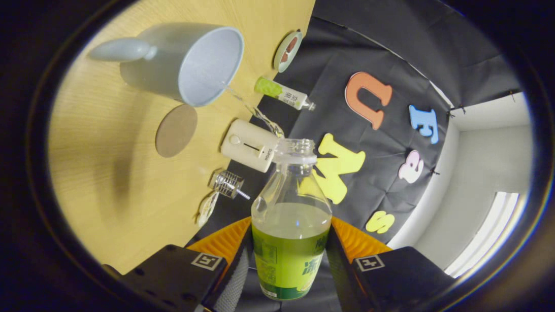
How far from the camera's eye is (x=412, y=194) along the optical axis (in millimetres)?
859

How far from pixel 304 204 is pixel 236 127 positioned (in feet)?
1.443

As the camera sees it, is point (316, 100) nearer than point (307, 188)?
No

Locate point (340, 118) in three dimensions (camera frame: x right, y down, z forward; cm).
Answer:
(31.4, -21.5, 76.2)

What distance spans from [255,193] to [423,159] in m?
1.172

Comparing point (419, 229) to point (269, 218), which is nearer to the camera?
point (269, 218)

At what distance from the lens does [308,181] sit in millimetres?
115

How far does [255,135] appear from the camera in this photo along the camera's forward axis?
19.36 inches

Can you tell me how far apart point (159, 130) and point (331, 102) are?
74.3 cm

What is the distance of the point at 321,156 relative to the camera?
2.642 feet

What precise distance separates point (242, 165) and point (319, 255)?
27.83 inches

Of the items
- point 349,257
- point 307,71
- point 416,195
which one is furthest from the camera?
point 416,195

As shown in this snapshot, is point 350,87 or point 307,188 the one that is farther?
point 350,87

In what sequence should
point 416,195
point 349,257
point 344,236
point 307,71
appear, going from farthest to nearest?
point 416,195
point 307,71
point 344,236
point 349,257

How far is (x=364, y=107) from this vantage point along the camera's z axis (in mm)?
748

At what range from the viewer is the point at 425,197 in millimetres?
879

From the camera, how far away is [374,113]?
0.759 meters

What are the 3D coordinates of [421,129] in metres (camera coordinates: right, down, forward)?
(0.963, -0.206, 0.766)

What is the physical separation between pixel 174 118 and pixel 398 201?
1.290 m

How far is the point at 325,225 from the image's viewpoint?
0.347ft

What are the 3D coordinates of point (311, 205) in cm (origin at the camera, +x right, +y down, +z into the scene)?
(2.3, 4.0, 10.8)

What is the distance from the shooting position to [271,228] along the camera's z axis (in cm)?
10.2

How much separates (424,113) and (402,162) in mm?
451
